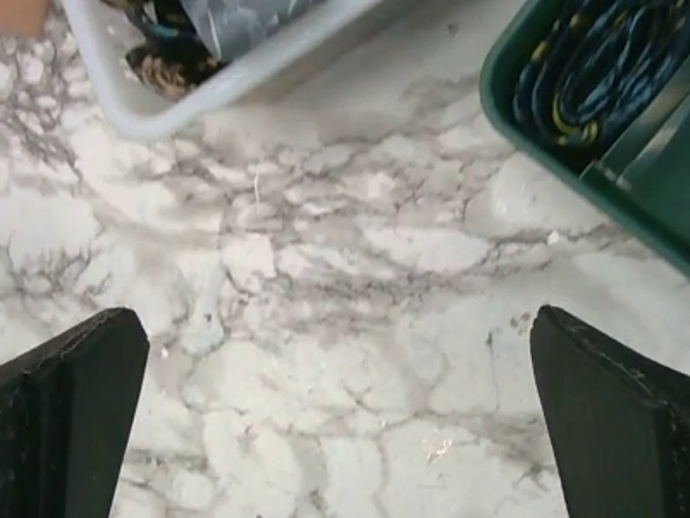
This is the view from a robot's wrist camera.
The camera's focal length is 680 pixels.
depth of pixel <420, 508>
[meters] 0.391 meters
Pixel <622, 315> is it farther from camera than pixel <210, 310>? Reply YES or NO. NO
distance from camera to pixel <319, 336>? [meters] 0.423 meters
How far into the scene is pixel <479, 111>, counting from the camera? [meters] 0.376 meters
